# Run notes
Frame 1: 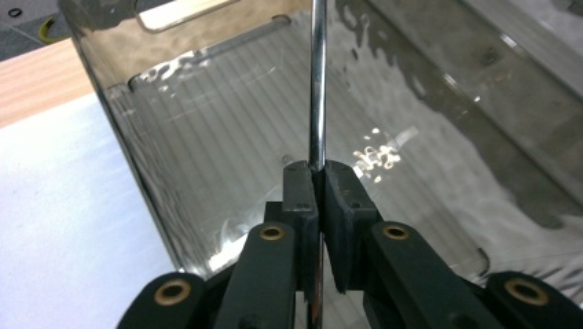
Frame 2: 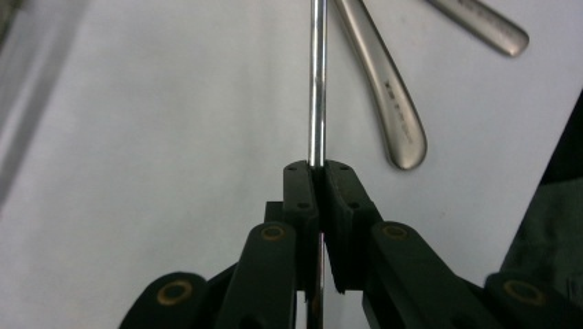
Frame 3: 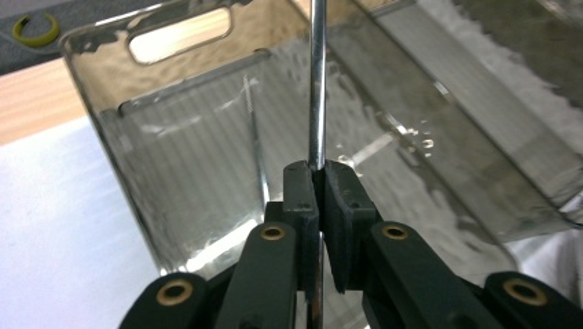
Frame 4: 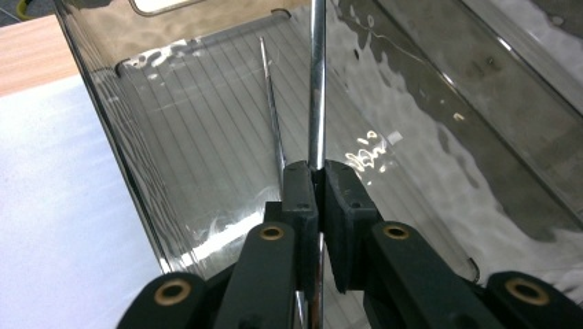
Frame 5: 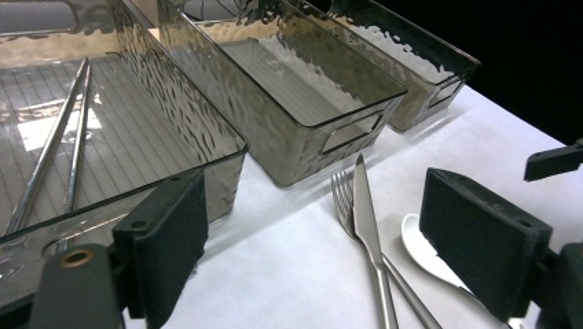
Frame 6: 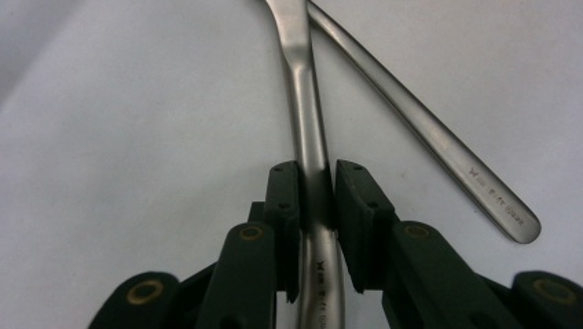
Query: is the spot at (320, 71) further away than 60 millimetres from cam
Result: yes
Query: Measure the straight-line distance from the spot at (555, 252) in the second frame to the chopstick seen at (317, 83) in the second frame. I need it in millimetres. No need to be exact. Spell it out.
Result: two hundred four millimetres
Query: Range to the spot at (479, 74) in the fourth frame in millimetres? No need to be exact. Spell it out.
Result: one hundred eighty-one millimetres
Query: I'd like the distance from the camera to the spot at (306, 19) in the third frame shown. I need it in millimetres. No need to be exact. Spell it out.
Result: two hundred fifteen millimetres
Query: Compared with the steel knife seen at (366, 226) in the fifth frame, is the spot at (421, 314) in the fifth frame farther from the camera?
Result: no
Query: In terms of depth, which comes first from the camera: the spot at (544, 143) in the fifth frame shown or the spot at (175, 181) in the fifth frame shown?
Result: the spot at (175, 181) in the fifth frame shown
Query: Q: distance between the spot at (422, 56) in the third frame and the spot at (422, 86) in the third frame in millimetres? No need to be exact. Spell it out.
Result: one hundred twenty-seven millimetres
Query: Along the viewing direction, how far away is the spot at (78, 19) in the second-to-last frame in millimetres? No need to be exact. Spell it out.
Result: three hundred four millimetres
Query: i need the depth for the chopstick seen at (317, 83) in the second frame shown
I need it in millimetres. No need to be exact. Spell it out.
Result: ninety millimetres
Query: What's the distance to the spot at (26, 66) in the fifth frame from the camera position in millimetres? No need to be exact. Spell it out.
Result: three hundred millimetres
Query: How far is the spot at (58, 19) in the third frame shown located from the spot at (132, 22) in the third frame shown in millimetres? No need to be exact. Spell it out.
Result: one thousand three hundred twelve millimetres
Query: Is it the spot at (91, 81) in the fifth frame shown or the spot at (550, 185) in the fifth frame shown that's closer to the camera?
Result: the spot at (91, 81) in the fifth frame shown
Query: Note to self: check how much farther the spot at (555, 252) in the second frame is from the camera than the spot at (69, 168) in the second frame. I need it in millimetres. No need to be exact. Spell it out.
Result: fifty-six millimetres
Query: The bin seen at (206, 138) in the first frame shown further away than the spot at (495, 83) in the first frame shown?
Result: yes
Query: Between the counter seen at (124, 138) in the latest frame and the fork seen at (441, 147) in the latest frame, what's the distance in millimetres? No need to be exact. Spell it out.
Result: one hundred sixteen millimetres
